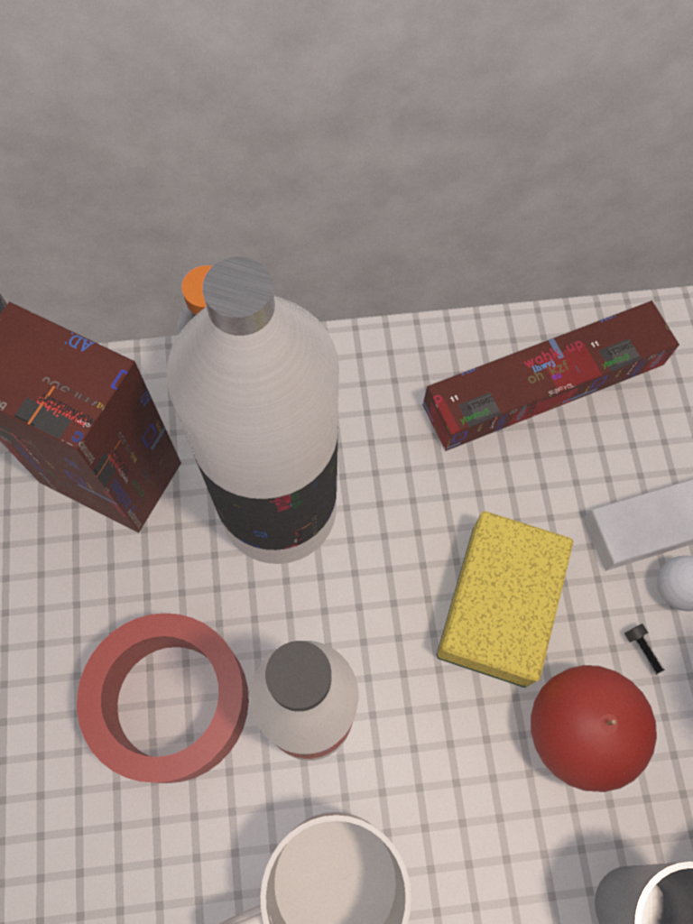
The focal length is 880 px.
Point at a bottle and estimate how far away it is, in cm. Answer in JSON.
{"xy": [303, 697], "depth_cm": 39.2}
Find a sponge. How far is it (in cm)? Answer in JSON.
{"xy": [505, 600], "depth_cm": 60.1}
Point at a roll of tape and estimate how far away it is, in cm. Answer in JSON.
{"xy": [113, 675], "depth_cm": 58.8}
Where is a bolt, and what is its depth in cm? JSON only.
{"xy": [642, 643], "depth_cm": 62.3}
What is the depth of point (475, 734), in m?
0.61
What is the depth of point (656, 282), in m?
1.11
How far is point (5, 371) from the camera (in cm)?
51.0
